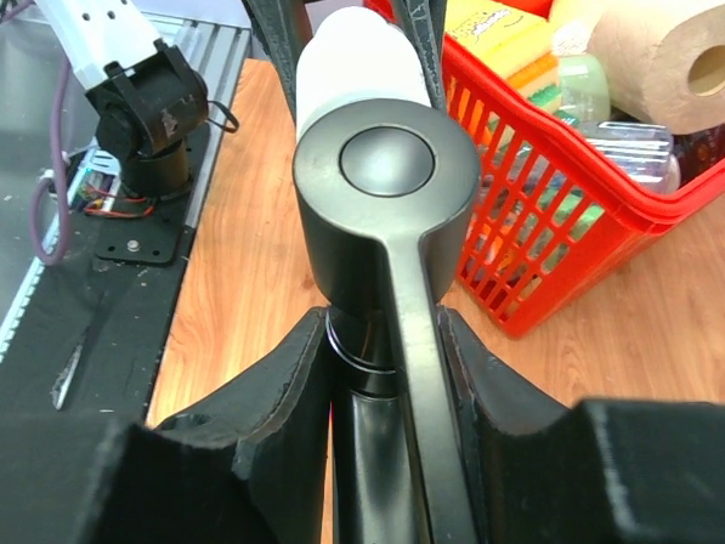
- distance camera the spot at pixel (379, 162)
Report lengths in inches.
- 3.2 inches
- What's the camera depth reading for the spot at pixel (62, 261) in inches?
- 18.7 inches
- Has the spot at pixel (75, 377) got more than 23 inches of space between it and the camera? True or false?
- false
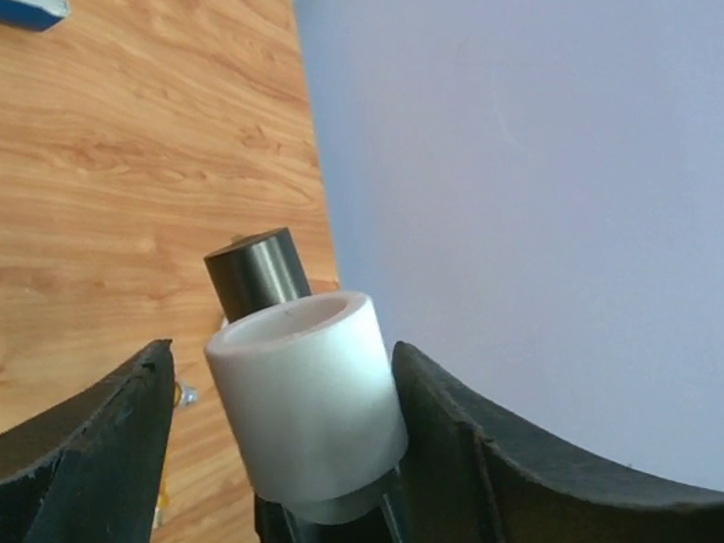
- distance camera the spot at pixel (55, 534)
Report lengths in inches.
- 2.6 inches
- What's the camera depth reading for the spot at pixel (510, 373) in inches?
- 30.5 inches
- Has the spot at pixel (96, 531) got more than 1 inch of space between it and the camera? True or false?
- true
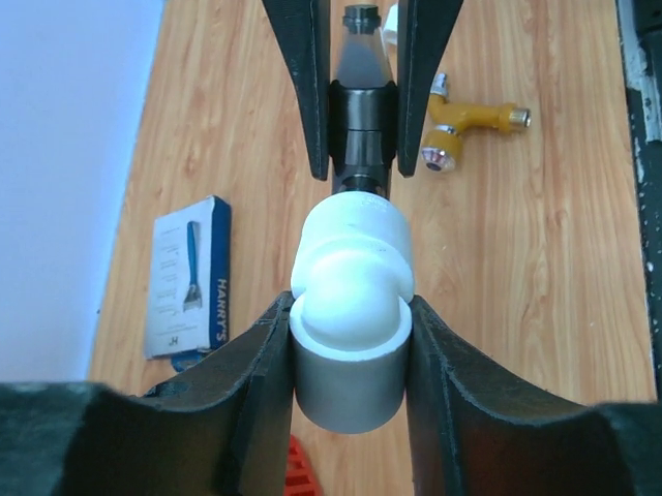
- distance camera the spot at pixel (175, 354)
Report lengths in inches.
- 21.6 inches
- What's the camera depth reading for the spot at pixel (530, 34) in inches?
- 16.9 inches
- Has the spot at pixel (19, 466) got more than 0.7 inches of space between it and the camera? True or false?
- true
